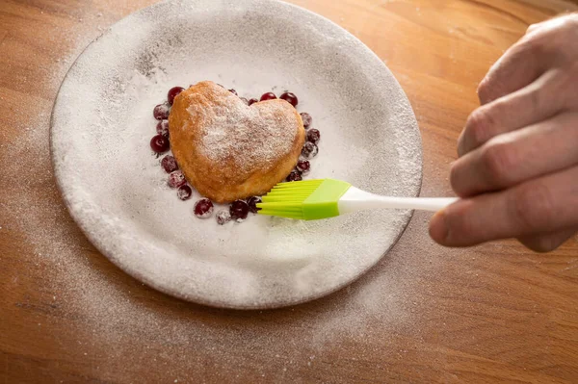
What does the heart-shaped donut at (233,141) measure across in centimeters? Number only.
9.0
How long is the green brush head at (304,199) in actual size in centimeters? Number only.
5.8
